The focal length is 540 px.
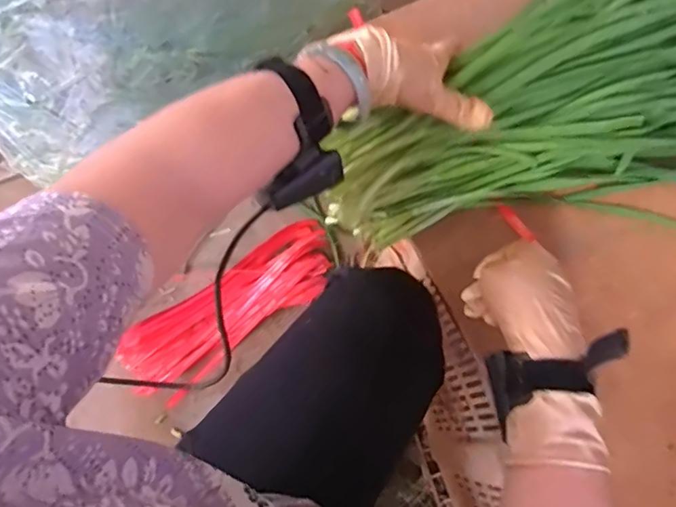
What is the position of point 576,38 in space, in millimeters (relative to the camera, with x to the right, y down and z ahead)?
(222, -200, 512)

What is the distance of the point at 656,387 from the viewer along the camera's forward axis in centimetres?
50.3

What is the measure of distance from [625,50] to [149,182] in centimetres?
46.1

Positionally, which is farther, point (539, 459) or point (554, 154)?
point (554, 154)

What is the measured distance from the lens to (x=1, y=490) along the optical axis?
19.3cm

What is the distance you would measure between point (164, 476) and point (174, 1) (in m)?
0.58

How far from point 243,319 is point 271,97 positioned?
59.0 centimetres

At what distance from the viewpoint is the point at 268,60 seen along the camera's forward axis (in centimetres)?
39.1

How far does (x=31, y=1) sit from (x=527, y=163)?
57.2 centimetres

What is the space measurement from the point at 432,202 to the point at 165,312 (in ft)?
1.83

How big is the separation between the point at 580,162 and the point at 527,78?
0.323 ft

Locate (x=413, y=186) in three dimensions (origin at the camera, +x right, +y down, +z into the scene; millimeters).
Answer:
(68, -61, 496)

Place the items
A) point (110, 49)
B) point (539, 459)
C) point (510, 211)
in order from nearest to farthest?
point (539, 459) → point (510, 211) → point (110, 49)

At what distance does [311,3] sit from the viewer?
2.363 ft

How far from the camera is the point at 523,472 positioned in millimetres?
355

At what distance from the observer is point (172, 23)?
26.66 inches

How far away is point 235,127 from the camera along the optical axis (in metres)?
0.34

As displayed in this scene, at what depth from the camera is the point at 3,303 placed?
216 mm

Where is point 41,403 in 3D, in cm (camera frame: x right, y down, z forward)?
(-12.2, 6.2, 22.1)

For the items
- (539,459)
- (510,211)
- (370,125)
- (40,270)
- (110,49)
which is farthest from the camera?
(110,49)

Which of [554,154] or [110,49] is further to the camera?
[110,49]

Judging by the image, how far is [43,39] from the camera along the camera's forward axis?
656 millimetres

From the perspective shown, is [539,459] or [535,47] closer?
[539,459]
